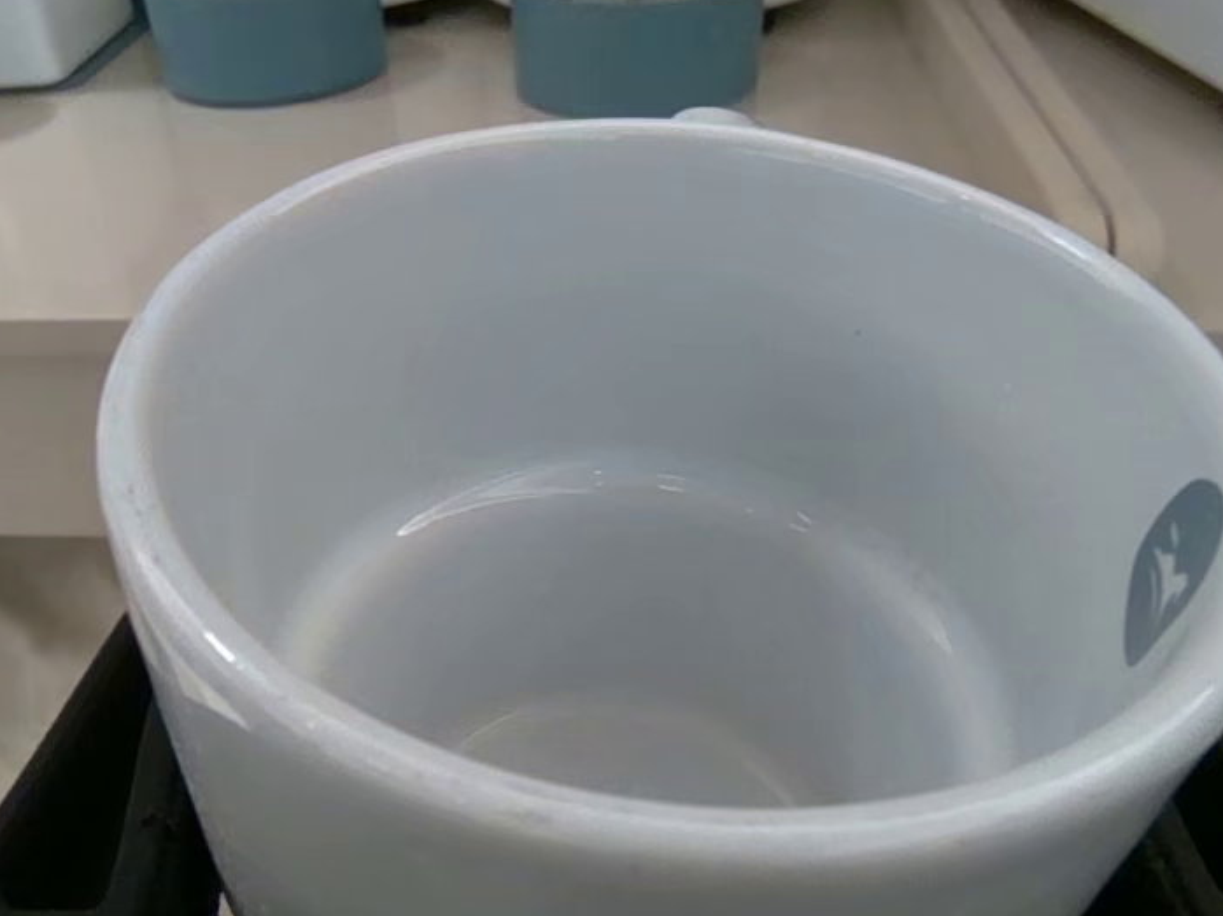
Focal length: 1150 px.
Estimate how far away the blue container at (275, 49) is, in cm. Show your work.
Actual size ≈ 11.1 cm
Opposite edges: (158, 49), (384, 49)
Apparent size = 384 - 158 = 226 px
Distance from the camera = focal length × actual size / apparent size = 1150 × 11.1 / 226 = 56.5 cm
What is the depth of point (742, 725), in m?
0.136
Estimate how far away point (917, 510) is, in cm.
12.2
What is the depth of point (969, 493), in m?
0.115
